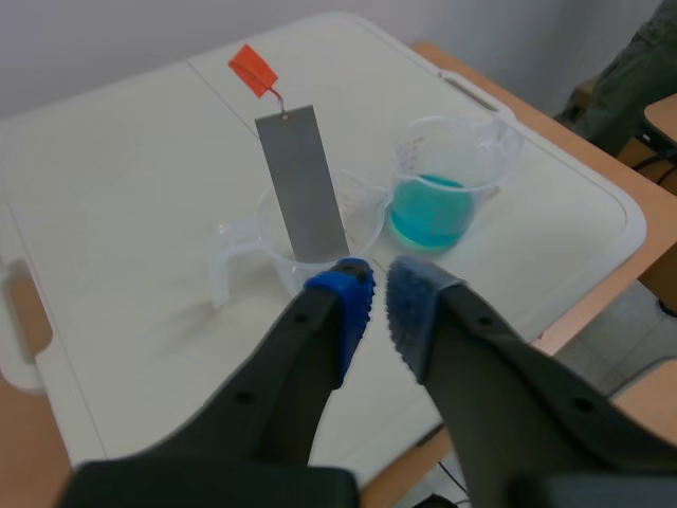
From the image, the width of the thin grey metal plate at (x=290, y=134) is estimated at 4.4 cm.
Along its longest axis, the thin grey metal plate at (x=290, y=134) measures 11.8 cm.
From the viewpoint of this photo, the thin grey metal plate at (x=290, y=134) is 30.8 cm away.
